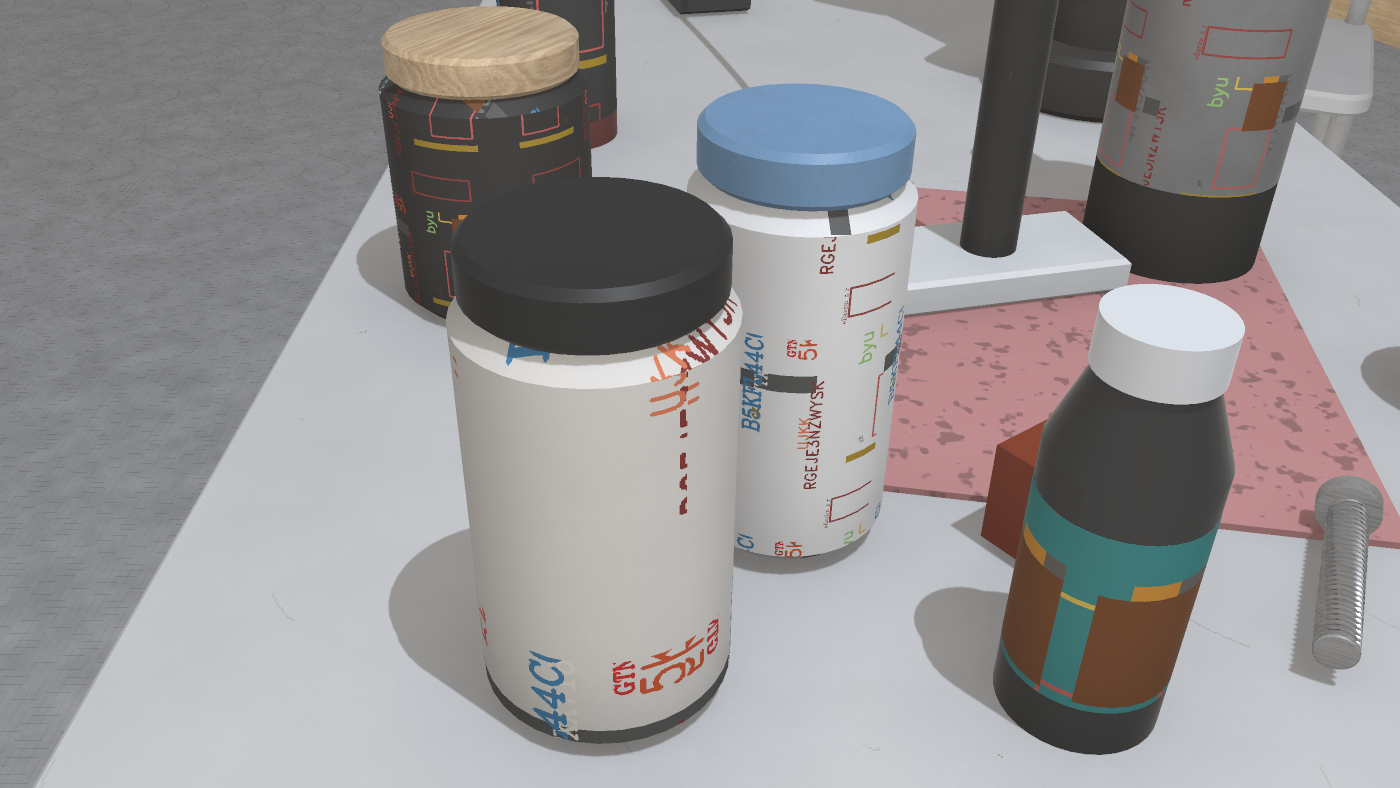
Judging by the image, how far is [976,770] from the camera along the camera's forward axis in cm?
29.7

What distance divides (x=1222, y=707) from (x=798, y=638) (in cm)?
11.3

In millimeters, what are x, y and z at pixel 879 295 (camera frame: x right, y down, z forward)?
(47, -26, 313)

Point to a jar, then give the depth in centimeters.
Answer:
(599, 449), 24.7 centimeters

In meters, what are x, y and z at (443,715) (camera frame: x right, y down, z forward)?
(-0.066, 0.083, 0.310)

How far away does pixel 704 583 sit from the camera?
0.926 ft

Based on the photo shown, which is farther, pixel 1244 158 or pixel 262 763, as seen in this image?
pixel 1244 158

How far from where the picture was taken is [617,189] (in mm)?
273

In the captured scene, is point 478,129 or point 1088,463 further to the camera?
point 478,129

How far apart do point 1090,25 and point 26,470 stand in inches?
59.22

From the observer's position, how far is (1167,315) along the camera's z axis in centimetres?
25.8

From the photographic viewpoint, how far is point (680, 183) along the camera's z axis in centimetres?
60.8

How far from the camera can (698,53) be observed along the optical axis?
79.3 centimetres

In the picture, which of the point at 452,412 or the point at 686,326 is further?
the point at 452,412

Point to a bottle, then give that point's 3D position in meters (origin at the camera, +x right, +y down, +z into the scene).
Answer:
[1120, 522], at (0.093, 0.028, 0.264)

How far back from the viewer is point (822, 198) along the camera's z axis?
293 mm

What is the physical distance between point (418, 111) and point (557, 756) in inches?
9.57

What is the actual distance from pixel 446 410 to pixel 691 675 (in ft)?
0.57

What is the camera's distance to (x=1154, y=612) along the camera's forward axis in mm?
276
